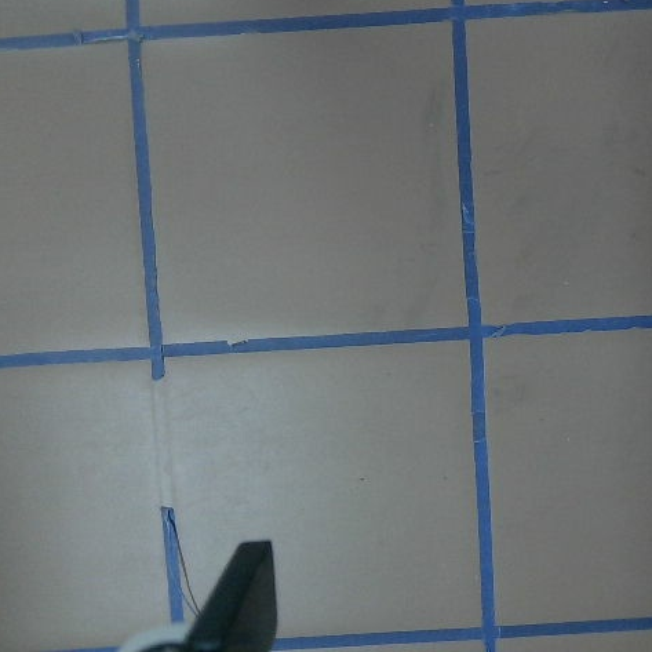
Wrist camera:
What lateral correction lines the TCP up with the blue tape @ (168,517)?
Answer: 209 millimetres left
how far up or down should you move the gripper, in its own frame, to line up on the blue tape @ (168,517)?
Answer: 134 millimetres down
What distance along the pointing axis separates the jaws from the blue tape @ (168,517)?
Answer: 330 millimetres
